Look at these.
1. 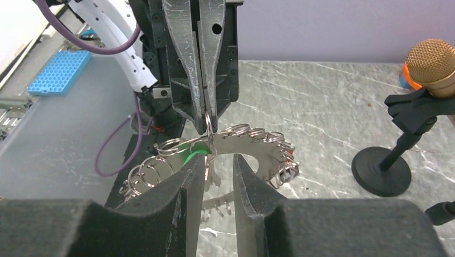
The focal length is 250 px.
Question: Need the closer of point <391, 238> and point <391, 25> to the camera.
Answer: Point <391, 238>

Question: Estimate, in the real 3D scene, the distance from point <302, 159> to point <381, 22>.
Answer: ~0.435 m

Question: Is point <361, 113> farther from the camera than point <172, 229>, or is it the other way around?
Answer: Point <361, 113>

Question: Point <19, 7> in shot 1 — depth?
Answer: ~2.347 m

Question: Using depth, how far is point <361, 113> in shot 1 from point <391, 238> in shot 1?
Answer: ~0.656 m

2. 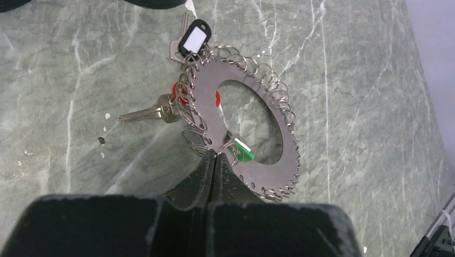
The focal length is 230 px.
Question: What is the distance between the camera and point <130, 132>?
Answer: ~0.181 m

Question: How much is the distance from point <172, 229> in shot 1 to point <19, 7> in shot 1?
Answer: ~3.239 m

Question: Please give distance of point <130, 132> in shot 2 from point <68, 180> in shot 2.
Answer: ~0.052 m

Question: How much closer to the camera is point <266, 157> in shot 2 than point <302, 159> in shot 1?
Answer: 0.302 m

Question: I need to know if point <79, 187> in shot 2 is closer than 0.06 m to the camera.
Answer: Nope

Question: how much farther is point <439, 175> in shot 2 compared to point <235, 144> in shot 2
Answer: ~0.329 m

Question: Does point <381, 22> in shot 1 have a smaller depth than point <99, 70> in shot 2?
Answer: Nope

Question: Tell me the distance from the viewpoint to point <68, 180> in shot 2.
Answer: ~0.156 m

